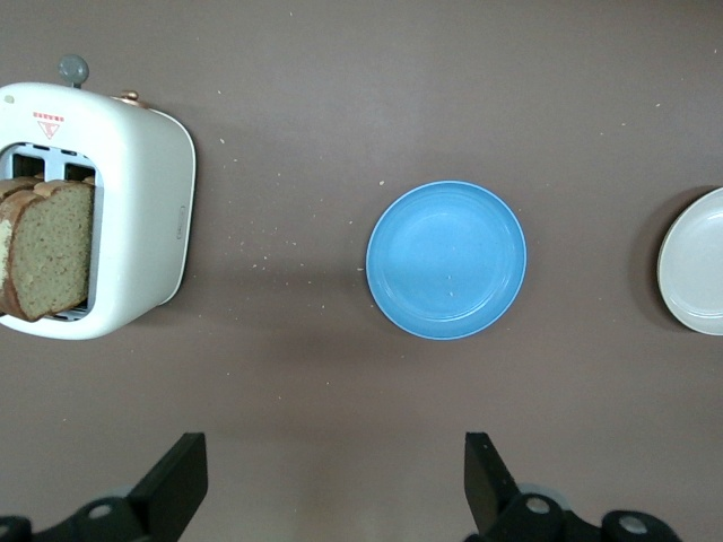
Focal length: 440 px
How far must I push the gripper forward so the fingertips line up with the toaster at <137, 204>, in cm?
Approx. 23.2 centimetres.

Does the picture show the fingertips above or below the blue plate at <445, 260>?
In the picture, the fingertips are below the blue plate at <445, 260>.

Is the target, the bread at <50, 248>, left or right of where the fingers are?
Left, I think.

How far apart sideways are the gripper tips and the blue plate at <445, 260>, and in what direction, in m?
It comes to 0.111 metres to the right.

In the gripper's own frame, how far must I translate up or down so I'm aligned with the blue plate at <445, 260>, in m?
Shift 0.048 metres up.

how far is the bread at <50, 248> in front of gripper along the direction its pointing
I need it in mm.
Roughly 185 millimetres ahead of the tips.

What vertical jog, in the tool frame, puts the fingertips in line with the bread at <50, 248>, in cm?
You'd move 6.8 centimetres up.

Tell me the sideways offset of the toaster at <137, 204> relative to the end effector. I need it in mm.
Around 192 millimetres to the left.

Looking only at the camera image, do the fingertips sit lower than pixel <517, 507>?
No.

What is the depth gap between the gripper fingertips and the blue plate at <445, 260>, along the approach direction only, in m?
0.394 metres more.

